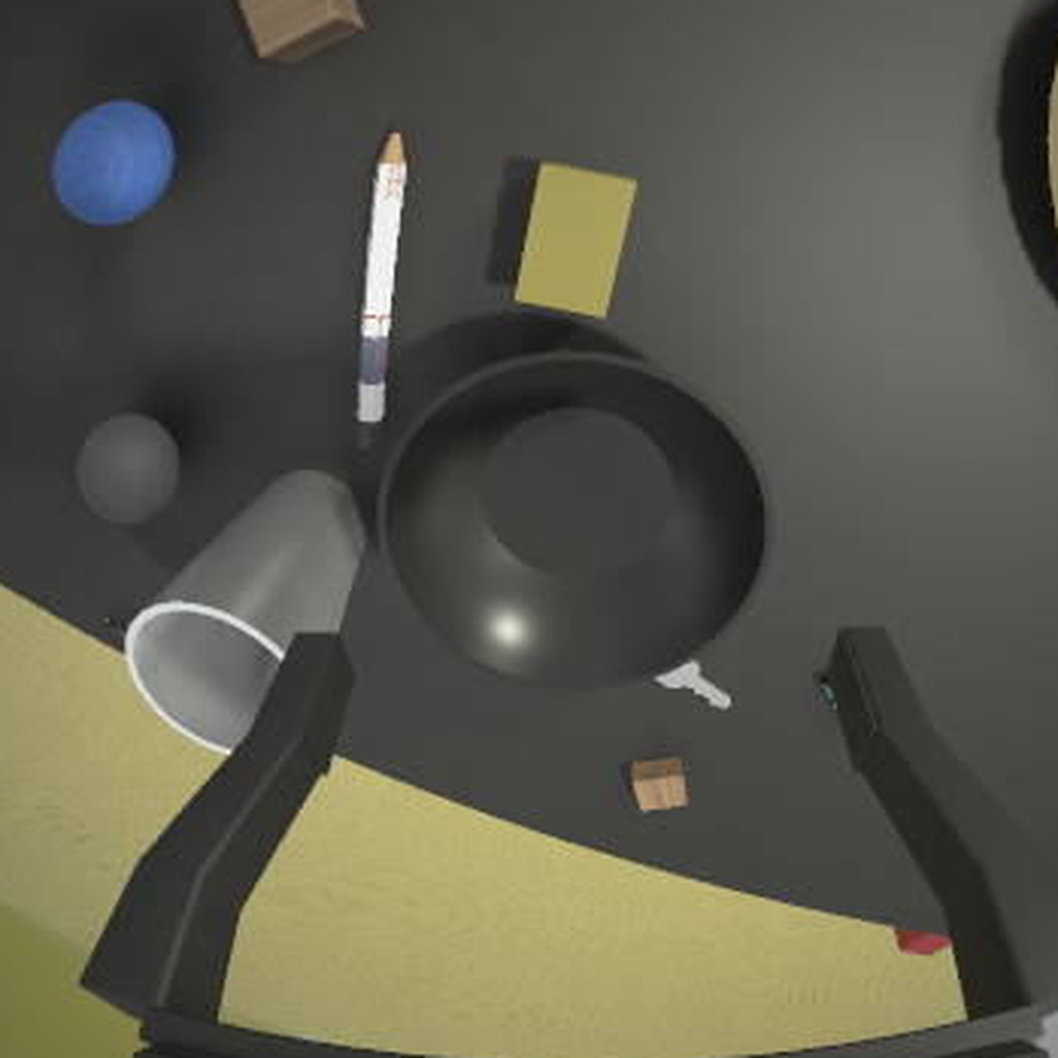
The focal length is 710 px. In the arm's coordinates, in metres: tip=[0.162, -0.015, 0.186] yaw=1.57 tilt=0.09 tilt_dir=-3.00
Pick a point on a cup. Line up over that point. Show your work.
Cup: pixel (256, 589)
Where the gripper would land: (595, 420)
Gap right in the image ≈ -0.098 m
Gap up in the image ≈ -0.016 m
Image right, in the arm's axes = (cos(yaw), sin(yaw)) = (cos(1.57), sin(1.57)) = (0.001, 1.000)
Image up, in the arm's axes = (-sin(yaw), cos(yaw)) = (-1.000, 0.001)
Move = gap right · image right + gap up · image up = -0.098 · (0.001, 1.000) + (-0.016) · (-1.000, 0.001) = (0.016, -0.098) m
New position = tip + move = (0.162, -0.015) + (0.016, -0.098) = (0.178, -0.113) m
Length of the move = √(0.016² + (-0.098)²) = 0.099 m
Lined up already (within 0.02 m)? 0.099 ≥ 0.02, so no
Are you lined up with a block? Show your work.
Block: pixel (574, 237)
Where the gripper would land: (595, 420)
Gap right in the image ≈ -0.006 m
Gap up in the image ≈ 0.066 m
Image right, in the arm's axes = (cos(yaw), sin(yaw)) = (cos(1.57), sin(1.57)) = (0.001, 1.000)
Image up, in the arm's axes = (-sin(yaw), cos(yaw)) = (-1.000, 0.001)
Move = gap right · image right + gap up · image up = -0.006 · (0.001, 1.000) + 0.066 · (-1.000, 0.001) = (-0.066, -0.006) m
New position = tip + move = (0.162, -0.015) + (-0.066, -0.006) = (0.096, -0.021) m
Length of the move = √((-0.066)² + (-0.006)²) = 0.066 m
Lined up (within 0.02 m)? 0.066 ≥ 0.02, so no
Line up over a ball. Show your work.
Ball: pixel (128, 468)
Where the gripper would land: (595, 420)
Gap right in the image ≈ -0.169 m
Gap up in the image ≈ 0.003 m
Image right, in the arm's axes = (cos(yaw), sin(yaw)) = (cos(1.57), sin(1.57)) = (0.001, 1.000)
Image up, in the arm's axes = (-sin(yaw), cos(yaw)) = (-1.000, 0.001)
Move = gap right · image right + gap up · image up = -0.169 · (0.001, 1.000) + 0.003 · (-1.000, 0.001) = (-0.003, -0.169) m
New position = tip + move = (0.162, -0.015) + (-0.003, -0.169) = (0.159, -0.184) m
Length of the move = √((-0.003)² + (-0.169)²) = 0.169 m
Lined up already (within 0.02 m)? 0.169 ≥ 0.02, so no
